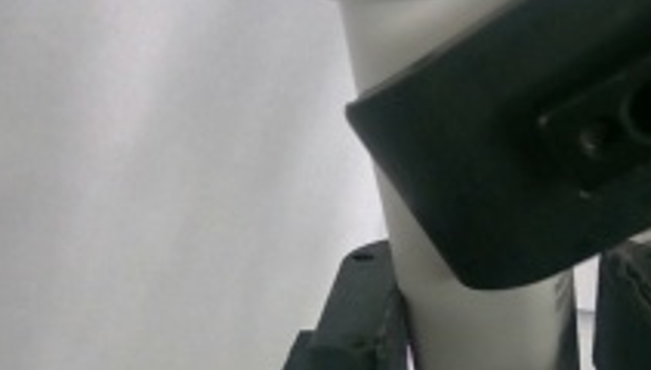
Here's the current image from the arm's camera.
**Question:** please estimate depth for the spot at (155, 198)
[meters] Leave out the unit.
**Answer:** 0.150

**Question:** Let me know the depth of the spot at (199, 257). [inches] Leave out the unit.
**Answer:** 6.2

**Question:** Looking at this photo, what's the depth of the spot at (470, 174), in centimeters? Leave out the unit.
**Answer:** 6.4

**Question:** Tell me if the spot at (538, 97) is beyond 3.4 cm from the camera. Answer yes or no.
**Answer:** Yes

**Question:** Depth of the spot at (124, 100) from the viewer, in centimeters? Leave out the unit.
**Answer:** 14.5

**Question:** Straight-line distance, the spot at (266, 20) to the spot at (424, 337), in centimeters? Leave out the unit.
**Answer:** 11.1

